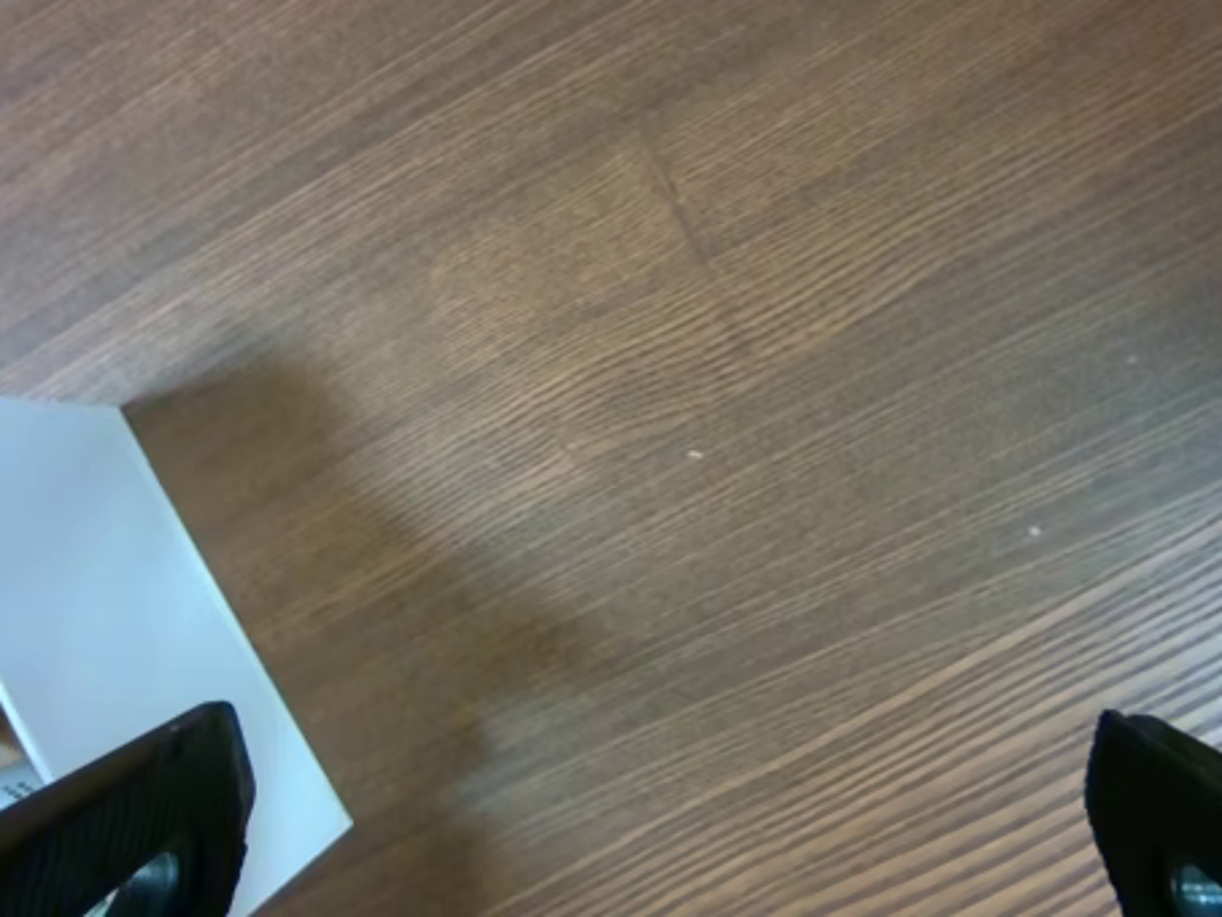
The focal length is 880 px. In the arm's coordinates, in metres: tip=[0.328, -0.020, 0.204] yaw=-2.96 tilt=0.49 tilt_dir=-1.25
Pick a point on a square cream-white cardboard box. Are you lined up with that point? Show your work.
Square cream-white cardboard box: pixel (25, 494)
Spot straight below the gripper: (738, 561)
Gap right in the image ≈ -0.223 m
Gap up in the image ≈ 0.023 m
Image right, in the arm's axes = (cos(yaw), sin(yaw)) = (cos(-2.96), sin(-2.96)) = (-0.984, -0.181)
Image up, in the arm's axes = (-sin(yaw), cos(yaw)) = (0.181, -0.984)
Move = gap right × image right + gap up × image up = -0.223 × (-0.984, -0.181) + 0.023 × (0.181, -0.984) = (0.224, 0.018) m
Target = tip + move = (0.328, -0.020) + (0.224, 0.018) = (0.552, -0.002) m
Length of the move = √(0.224² + 0.018²) = 0.225 m
Lined up (within 0.02 m)? 0.225 ≥ 0.02, so no
